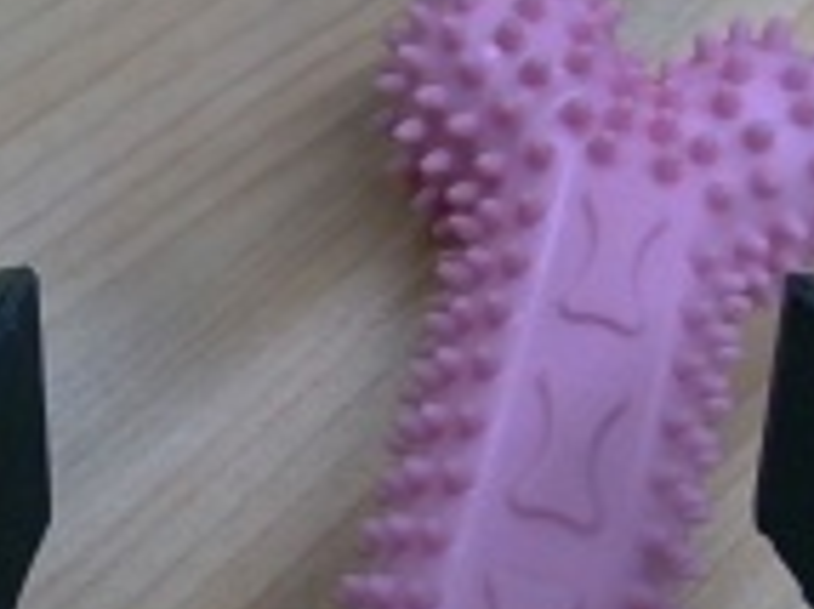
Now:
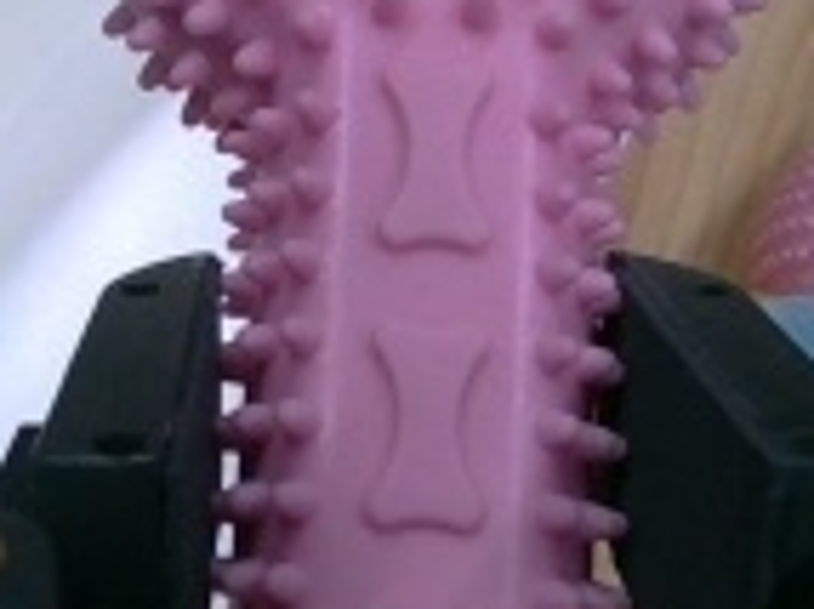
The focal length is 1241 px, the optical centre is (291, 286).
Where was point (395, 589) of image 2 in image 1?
moved
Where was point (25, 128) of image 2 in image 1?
out of view
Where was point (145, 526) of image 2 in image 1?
on the gripper
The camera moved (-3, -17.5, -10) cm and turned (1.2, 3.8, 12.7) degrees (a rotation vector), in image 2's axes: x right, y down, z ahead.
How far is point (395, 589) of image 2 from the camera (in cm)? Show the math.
Match in image 1: it moved, so can't triangulate
Estimated depth ≈ 7.8 cm
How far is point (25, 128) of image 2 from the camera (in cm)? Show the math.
Match in image 1: out of view, so can't triangulate
Estimated depth ≈ 34.9 cm
